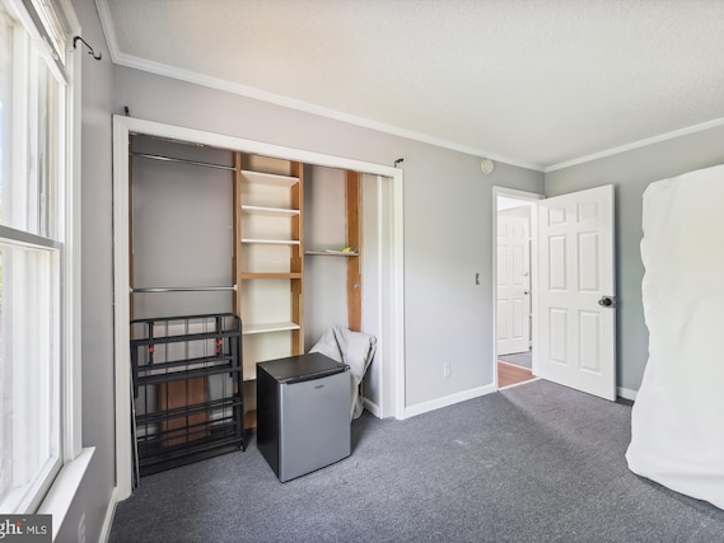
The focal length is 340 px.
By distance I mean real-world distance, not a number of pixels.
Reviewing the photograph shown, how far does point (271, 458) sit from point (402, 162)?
2402 mm

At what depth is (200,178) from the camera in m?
2.58

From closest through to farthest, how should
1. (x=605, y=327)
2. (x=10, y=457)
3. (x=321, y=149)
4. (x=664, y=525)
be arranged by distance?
1. (x=10, y=457)
2. (x=664, y=525)
3. (x=321, y=149)
4. (x=605, y=327)

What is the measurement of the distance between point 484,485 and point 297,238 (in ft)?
7.07

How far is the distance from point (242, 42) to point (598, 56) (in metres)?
1.91

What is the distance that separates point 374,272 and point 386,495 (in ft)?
5.29

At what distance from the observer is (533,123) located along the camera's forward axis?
268cm

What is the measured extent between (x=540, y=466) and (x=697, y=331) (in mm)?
1219

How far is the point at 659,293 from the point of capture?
206 cm

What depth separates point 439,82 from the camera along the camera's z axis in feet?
6.86

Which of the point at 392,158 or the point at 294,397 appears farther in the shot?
the point at 392,158

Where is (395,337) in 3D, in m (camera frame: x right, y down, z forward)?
(0.28, 0.55, 2.82)

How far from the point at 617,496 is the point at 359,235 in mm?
2453

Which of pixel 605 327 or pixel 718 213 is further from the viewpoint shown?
pixel 605 327

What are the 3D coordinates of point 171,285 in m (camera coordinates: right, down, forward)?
(-1.38, 0.10, 2.49)

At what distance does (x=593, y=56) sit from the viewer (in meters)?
1.80

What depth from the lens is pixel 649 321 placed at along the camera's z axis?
6.91 feet

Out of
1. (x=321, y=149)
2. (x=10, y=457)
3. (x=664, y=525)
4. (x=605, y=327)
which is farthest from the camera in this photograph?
(x=605, y=327)

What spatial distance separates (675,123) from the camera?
2668 millimetres

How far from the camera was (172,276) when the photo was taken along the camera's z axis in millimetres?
2488

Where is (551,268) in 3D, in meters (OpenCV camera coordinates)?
(2.10, -0.03, 3.66)

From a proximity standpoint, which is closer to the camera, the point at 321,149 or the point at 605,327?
the point at 321,149

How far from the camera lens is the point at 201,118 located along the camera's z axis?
2096 millimetres
